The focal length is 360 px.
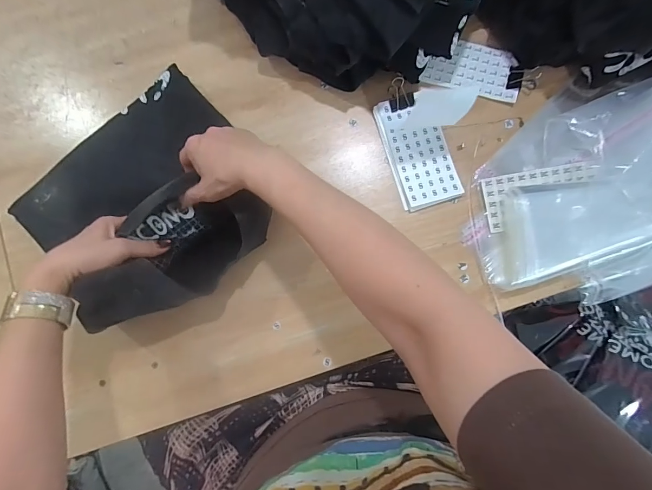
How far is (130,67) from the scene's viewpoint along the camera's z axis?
47.6 cm

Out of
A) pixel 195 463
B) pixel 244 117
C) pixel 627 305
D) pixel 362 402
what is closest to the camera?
pixel 362 402

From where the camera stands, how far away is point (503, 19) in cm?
44.6

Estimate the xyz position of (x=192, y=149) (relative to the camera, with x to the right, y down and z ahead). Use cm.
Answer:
(-13.6, -9.7, 36.3)

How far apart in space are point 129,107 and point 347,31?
0.969ft

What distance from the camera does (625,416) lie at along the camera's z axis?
0.99 m

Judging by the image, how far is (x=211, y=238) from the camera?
0.43 m

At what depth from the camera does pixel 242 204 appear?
0.37 metres

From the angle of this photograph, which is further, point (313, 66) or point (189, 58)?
point (189, 58)

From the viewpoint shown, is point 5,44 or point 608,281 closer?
point 608,281

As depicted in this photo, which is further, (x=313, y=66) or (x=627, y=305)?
(x=627, y=305)

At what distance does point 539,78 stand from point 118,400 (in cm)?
65.6

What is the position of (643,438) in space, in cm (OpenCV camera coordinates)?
(88.0, 53.6, 99.1)

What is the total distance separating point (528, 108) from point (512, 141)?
4.9cm

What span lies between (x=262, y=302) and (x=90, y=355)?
8.53 inches

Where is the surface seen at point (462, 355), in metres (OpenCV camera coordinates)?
(0.076, 0.062, 0.199)

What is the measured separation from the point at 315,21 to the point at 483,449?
41.2cm

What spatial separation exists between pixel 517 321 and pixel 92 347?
44.49 inches

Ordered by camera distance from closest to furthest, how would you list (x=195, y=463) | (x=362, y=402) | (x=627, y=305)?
1. (x=362, y=402)
2. (x=195, y=463)
3. (x=627, y=305)

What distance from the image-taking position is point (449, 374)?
0.671ft

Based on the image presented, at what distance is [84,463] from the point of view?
1131mm

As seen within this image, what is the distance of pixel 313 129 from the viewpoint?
46.5cm

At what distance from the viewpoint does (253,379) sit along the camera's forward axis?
43.7 centimetres
